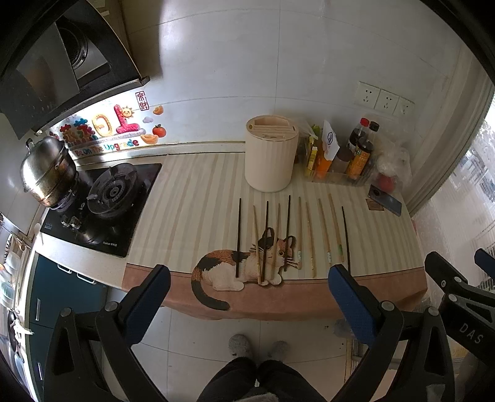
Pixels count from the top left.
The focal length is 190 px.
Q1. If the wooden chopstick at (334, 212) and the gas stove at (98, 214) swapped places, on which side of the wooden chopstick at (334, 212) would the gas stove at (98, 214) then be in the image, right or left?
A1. right

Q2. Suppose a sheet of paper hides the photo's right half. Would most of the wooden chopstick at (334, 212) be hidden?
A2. yes

